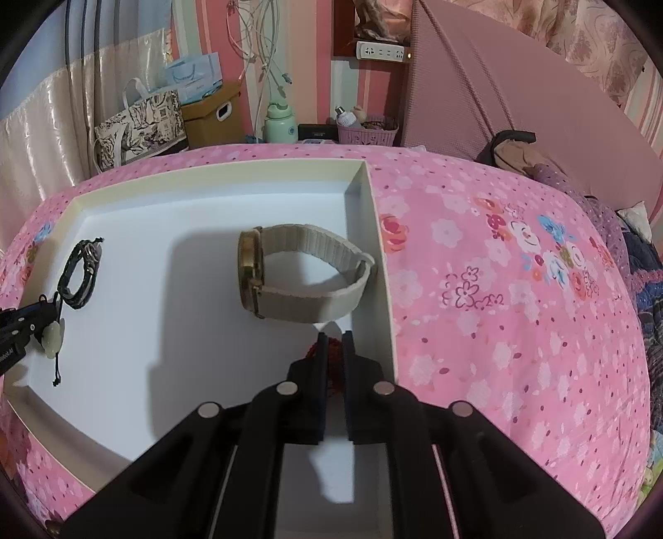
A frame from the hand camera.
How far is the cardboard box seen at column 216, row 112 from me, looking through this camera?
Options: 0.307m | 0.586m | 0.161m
0.586m
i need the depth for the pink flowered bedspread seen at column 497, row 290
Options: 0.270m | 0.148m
0.148m
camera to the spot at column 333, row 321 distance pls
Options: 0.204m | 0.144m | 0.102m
0.144m
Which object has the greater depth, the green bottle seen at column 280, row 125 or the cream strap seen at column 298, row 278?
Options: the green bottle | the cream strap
the green bottle
